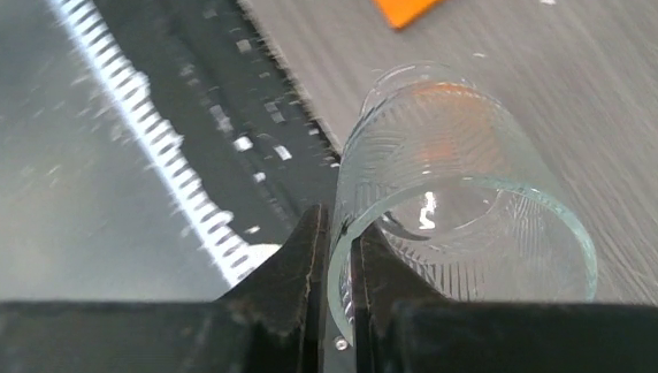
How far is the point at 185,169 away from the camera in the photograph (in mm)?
412

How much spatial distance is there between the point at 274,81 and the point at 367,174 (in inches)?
11.07

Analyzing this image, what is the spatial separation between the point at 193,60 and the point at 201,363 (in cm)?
40.2

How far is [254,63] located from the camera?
0.40 m

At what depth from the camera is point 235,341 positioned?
0.04 metres

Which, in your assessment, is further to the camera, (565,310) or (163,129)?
(163,129)

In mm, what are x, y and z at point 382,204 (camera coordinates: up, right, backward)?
(-4, 13, -116)

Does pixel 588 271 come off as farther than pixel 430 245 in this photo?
No

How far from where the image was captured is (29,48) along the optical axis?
0.43m

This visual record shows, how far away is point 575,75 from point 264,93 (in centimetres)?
23.7

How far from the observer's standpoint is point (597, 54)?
0.35 m

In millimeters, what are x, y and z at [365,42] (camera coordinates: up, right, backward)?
(112, 28, -379)

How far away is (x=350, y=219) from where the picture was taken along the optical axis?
0.394 feet

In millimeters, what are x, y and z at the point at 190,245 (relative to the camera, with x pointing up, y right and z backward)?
(-48, -113, -416)

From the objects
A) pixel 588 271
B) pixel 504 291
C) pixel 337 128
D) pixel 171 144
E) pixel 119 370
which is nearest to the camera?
pixel 119 370

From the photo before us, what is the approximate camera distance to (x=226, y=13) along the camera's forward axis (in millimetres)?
398

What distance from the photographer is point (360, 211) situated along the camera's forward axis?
0.389 ft

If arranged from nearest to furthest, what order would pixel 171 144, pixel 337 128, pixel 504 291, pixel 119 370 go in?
pixel 119 370 < pixel 504 291 < pixel 337 128 < pixel 171 144

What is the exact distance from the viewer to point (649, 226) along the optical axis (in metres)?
0.35

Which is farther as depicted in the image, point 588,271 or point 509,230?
point 509,230

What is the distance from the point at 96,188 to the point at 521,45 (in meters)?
0.36

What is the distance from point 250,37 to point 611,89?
0.909ft
